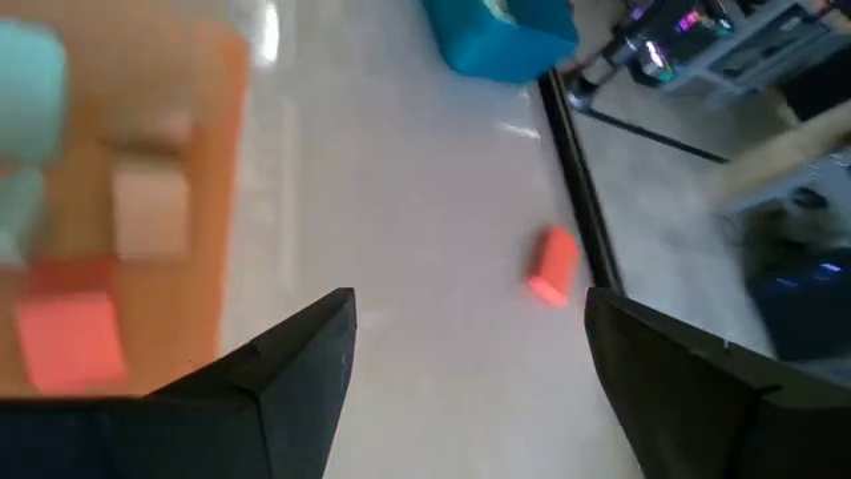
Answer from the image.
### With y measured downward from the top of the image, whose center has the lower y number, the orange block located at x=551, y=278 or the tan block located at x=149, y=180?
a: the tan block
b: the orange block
a

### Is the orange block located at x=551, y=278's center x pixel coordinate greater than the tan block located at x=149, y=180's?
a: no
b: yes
b

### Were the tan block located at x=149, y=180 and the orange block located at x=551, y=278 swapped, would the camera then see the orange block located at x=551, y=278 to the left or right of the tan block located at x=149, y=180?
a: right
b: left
b

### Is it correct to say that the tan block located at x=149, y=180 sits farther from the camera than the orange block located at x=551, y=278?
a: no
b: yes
a

